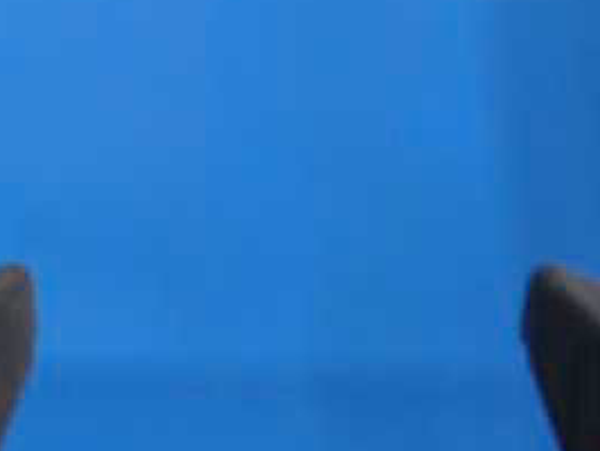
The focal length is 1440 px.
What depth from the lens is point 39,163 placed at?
463mm

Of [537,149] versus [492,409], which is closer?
[492,409]

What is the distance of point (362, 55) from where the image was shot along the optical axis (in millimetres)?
493

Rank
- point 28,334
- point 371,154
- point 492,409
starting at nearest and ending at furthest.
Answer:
1. point 28,334
2. point 492,409
3. point 371,154

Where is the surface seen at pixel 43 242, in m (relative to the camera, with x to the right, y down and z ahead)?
(-0.080, 0.005, 0.449)

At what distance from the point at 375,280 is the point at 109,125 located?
0.103 metres

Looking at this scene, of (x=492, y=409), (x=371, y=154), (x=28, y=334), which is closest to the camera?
(x=28, y=334)

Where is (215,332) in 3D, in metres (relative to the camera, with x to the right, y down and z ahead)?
(-0.026, 0.033, 0.436)

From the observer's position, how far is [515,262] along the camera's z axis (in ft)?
1.490

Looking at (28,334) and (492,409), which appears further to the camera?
(492,409)

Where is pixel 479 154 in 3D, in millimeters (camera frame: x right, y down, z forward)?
(59, -23, 475)

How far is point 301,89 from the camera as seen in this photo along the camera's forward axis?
48.4 cm

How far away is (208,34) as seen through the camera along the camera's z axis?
0.494 metres

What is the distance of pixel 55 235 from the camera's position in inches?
17.71

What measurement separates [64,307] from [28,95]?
0.081 m

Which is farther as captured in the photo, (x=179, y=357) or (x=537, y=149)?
(x=537, y=149)

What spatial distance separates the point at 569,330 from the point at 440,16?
1.199 ft

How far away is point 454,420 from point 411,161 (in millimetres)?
92

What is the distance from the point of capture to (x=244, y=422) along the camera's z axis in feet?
1.380

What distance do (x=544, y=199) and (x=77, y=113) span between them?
0.510ft

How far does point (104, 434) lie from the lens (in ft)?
1.366

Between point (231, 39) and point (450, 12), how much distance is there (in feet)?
0.254

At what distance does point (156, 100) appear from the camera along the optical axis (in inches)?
18.86
